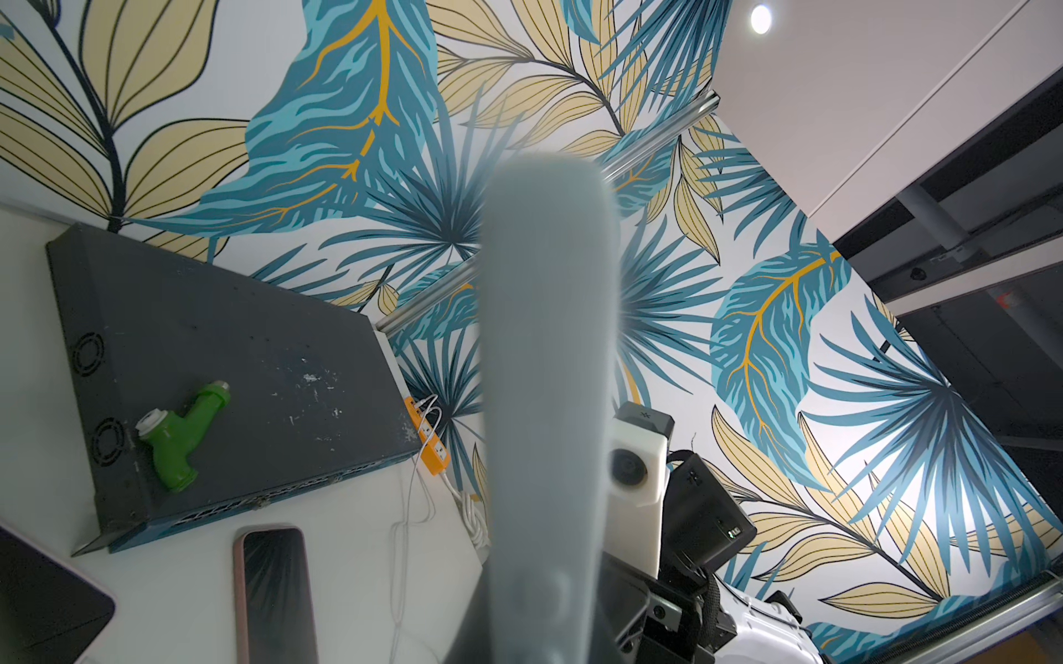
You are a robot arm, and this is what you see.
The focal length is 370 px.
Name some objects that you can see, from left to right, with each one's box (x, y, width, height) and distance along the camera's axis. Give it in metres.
- dark gray metal box: [47, 225, 374, 327], 0.518 m
- green plastic pipe fitting: [136, 381, 95, 111], 0.312 m
- smartphone: [234, 527, 84, 137], 0.361 m
- orange power strip: [404, 397, 47, 79], 0.770 m

